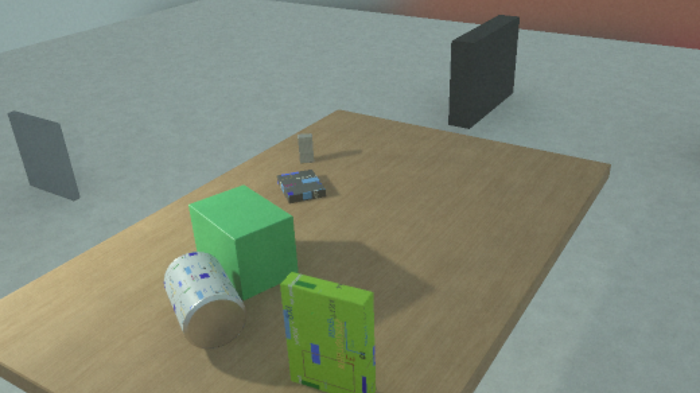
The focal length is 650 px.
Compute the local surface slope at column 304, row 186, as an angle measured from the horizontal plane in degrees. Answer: 2 degrees
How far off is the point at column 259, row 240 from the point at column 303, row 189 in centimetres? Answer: 27.1 centimeters
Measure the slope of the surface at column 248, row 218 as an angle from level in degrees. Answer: 0 degrees
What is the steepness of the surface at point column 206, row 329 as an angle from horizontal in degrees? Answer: 90 degrees
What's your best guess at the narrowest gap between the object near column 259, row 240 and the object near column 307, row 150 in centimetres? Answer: 27.0 centimeters
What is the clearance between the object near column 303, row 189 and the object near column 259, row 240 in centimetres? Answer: 11.9 centimeters
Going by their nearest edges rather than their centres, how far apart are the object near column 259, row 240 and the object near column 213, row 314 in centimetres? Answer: 0.7 centimeters
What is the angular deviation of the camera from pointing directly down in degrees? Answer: 62 degrees
